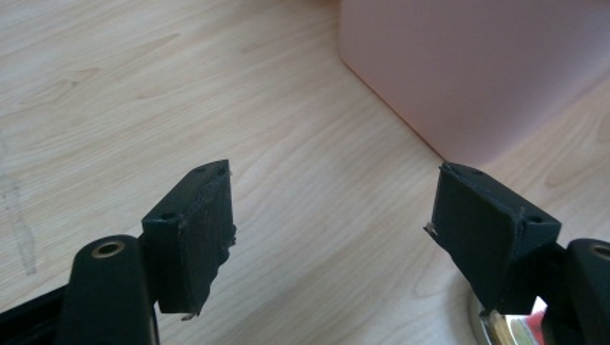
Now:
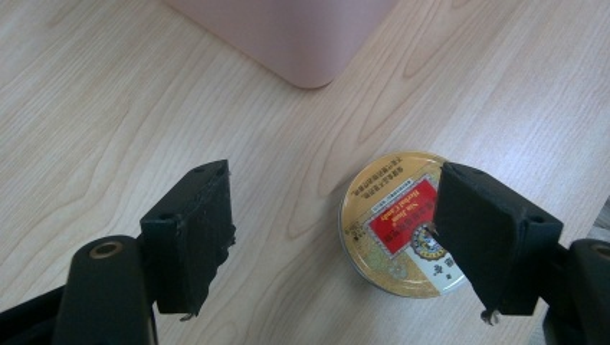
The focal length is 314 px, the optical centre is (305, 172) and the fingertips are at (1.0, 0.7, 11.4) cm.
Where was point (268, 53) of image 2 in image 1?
[430, 124]
